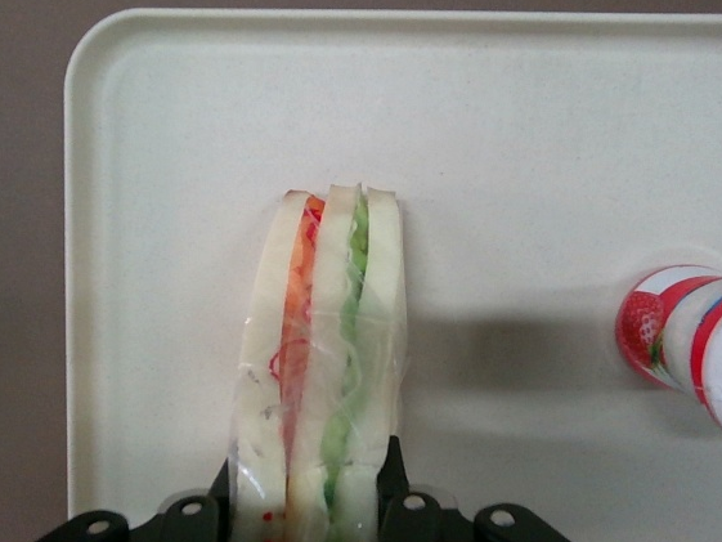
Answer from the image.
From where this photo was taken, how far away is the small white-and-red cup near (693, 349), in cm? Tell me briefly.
Along the camera's viewing axis, the small white-and-red cup near (693, 349) is 14.5cm out.
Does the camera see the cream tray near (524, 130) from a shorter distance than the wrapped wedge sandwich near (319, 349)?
No.
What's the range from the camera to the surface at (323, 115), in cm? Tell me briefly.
The surface at (323, 115) lies at roughly 20.6cm from the camera.
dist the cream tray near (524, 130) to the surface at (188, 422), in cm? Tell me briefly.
The estimated distance from the surface at (188, 422) to the cream tray near (524, 130) is 19.0cm.
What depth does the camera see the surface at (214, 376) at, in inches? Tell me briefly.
The z-distance from the camera to the surface at (214, 376) is 8.6in.
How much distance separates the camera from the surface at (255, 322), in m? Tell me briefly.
The distance between the lens and the surface at (255, 322) is 0.157m.
